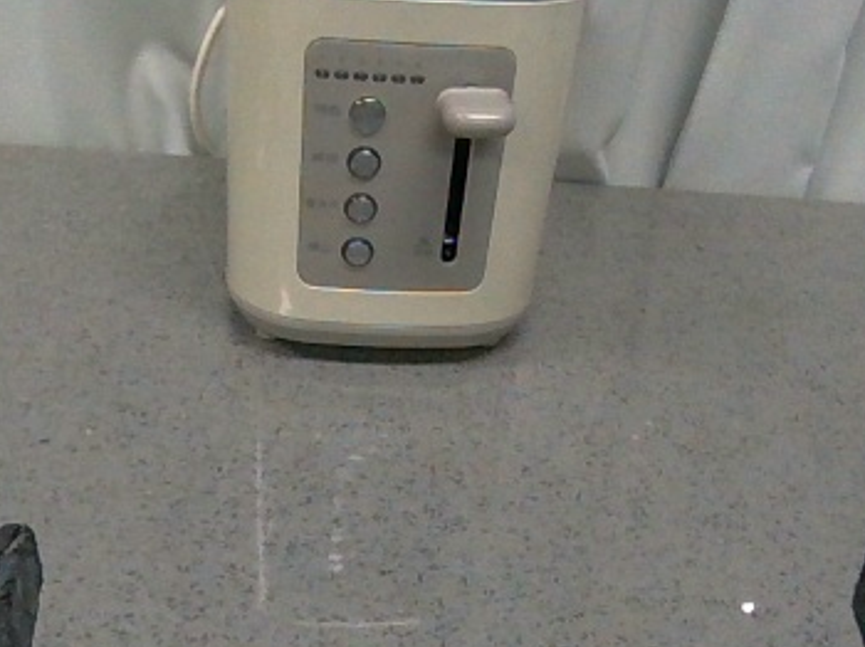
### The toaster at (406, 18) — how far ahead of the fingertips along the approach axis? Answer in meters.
~0.330 m

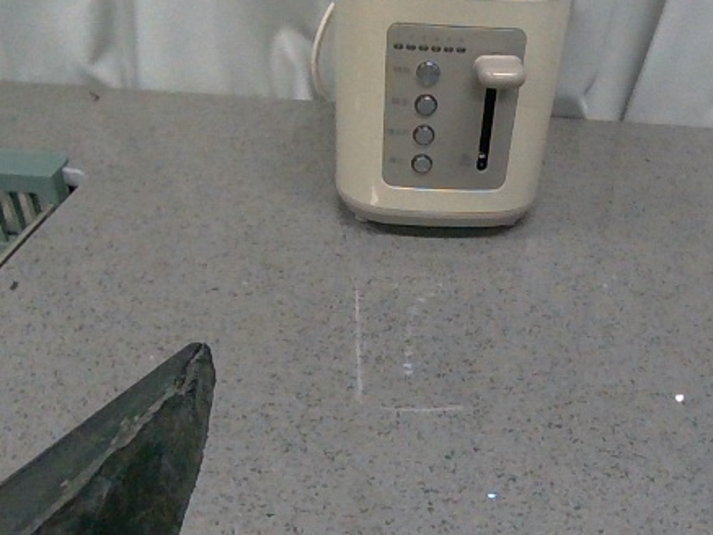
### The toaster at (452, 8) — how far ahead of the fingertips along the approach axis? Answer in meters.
~0.331 m

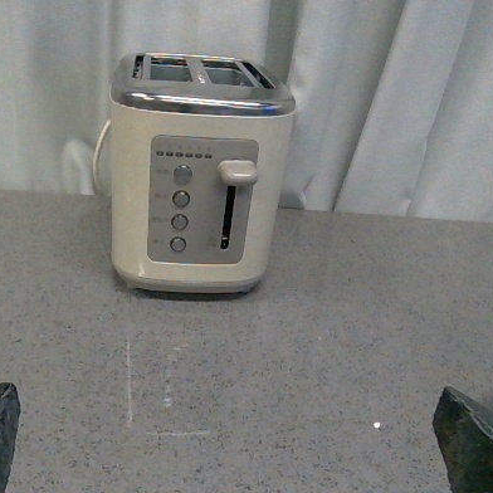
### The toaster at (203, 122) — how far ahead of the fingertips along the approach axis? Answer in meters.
~0.330 m

